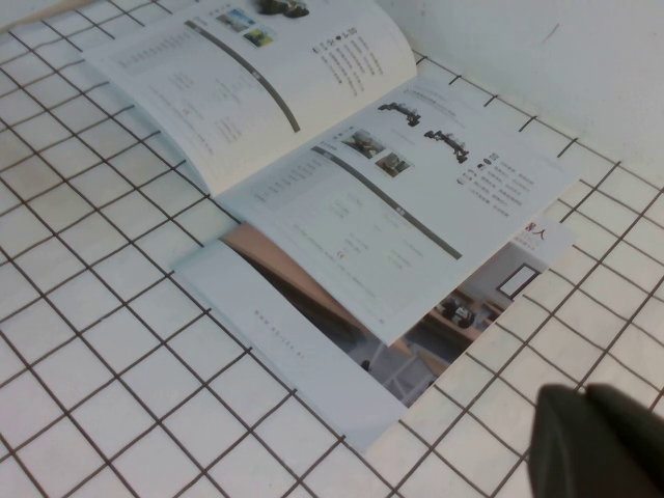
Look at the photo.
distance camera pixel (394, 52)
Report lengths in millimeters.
Around 679 millimeters.
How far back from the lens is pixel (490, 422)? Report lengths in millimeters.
The depth is 452 millimeters.
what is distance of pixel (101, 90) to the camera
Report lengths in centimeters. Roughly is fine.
It's roughly 64 centimeters from the lens.
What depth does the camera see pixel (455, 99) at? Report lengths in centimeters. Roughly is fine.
About 67 centimeters from the camera.
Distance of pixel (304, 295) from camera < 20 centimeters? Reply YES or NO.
NO
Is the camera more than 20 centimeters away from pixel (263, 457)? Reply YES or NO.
YES
